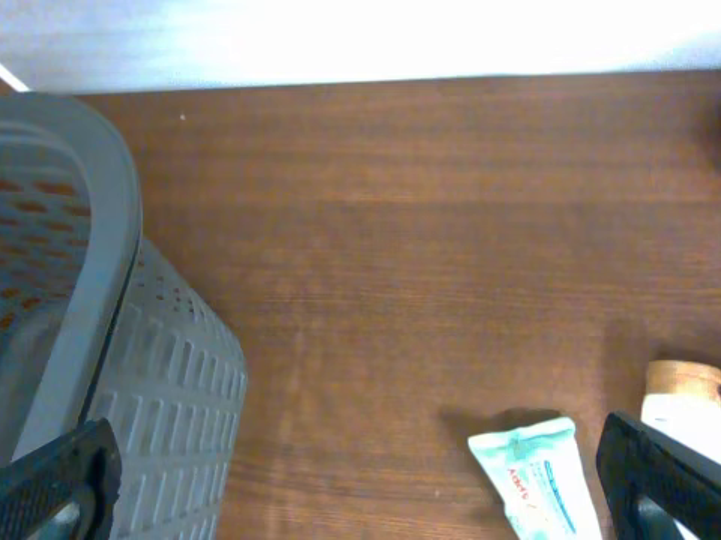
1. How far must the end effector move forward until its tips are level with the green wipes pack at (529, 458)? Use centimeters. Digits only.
19.1
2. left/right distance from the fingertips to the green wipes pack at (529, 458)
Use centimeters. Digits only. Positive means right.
+12.4
